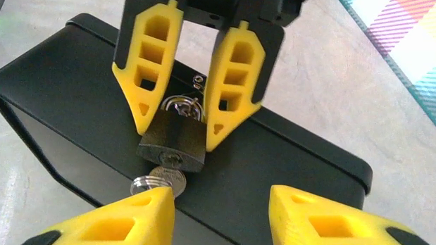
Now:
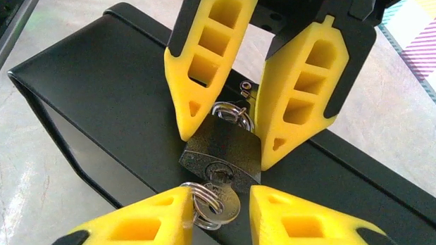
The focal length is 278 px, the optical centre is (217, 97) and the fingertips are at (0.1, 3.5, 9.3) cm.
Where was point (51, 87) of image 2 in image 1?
[22, 94]
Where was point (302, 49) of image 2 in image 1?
[225, 50]
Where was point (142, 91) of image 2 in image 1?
[106, 92]
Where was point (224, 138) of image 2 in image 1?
[172, 130]
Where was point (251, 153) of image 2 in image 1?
[196, 140]
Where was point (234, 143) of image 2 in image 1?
[180, 133]
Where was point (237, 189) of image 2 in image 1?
[185, 169]
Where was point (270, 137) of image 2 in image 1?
[210, 124]
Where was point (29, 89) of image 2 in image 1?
[1, 97]
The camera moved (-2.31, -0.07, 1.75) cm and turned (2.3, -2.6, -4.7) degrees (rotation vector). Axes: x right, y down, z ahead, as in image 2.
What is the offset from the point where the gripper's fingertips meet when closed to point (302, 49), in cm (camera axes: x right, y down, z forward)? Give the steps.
Same point in image 1: (225, 50)
Lens distortion: small
Without the rotation = (225, 50) rotated by (-2.3, 2.6, 4.7) degrees = (241, 63)
Parallax in x = 241 - 302 = -61 px
Pixels from centre = 241 - 217 = 24 px
Depth = (focal length * move right - pixels from centre * move ahead) / parallax = (278 * (-2.31) - 24 * 1.75) / (-61) = (-642.18 - 42) / (-61) = -684.18 / (-61) = 11.2 cm
Right of the camera = (x - centre x) * depth / focal length = (302 - 217) * 11.2 / 278 = 3.4 cm
Down from the camera = (y - centre y) * depth / focal length = (49 - 97) * 11.2 / 278 = -1.9 cm
Offset = (right, down, depth) - fingertips = (3.4, -1.9, 11.2) - (0.1, 3.5, 9.3) = (3.3, -5.4, 1.9) cm
Would the fingertips close on that exact spot? no
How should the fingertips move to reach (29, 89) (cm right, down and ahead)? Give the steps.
Same point in image 1: (1, 97)
Lens distortion: too large to triangulate
Depth by eye ≈ 14.8 cm
Right of the camera = (x - centre x) * depth / focal length = (29 - 217) * 14.8 / 278 = -10.0 cm
Down from the camera = (y - centre y) * depth / focal length = (89 - 97) * 14.8 / 278 = -0.4 cm
Offset = (right, down, depth) - fingertips = (-10.0, -0.4, 14.8) - (0.1, 3.5, 9.3) = (-10.1, -3.9, 5.5) cm
Would the fingertips close on that exact spot? no
